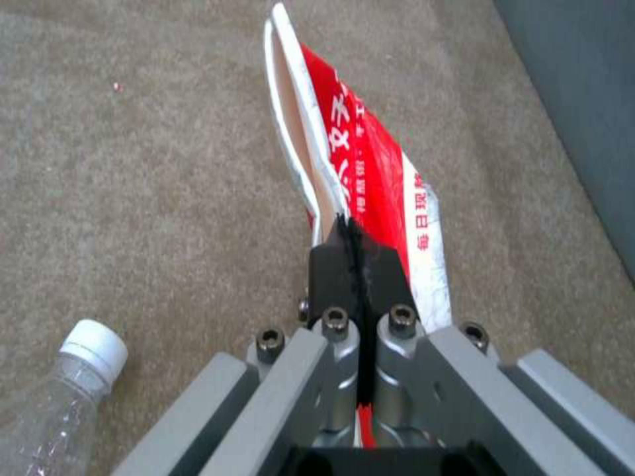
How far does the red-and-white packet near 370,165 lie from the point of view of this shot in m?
0.149 m
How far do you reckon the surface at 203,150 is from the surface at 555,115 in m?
0.452 m
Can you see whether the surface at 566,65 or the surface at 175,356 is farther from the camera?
The surface at 566,65
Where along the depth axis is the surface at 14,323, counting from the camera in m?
0.211 m
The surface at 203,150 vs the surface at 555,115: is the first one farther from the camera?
No
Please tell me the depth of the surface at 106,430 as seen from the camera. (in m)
0.192 m
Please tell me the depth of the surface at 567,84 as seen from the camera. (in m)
0.411 m
